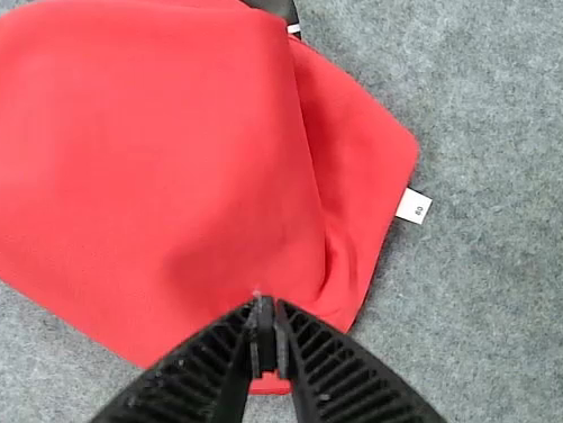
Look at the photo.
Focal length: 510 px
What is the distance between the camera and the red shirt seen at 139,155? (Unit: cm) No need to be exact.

20

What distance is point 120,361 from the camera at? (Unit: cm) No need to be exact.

29

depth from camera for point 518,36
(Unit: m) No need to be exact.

0.28

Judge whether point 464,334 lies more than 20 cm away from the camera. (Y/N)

Y

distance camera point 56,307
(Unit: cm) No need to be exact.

20

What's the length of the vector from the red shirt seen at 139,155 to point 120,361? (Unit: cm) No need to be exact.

14

